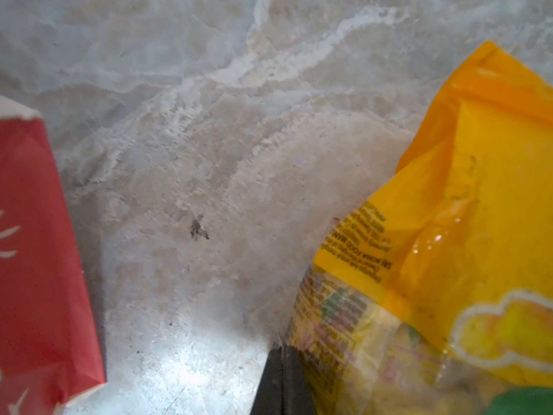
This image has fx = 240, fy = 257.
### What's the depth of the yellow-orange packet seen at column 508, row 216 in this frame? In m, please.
Maybe 0.062 metres.

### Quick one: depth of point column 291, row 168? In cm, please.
11.2 centimetres.

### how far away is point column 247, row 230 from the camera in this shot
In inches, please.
4.4 inches from the camera.

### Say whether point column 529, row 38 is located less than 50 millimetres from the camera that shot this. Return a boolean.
False

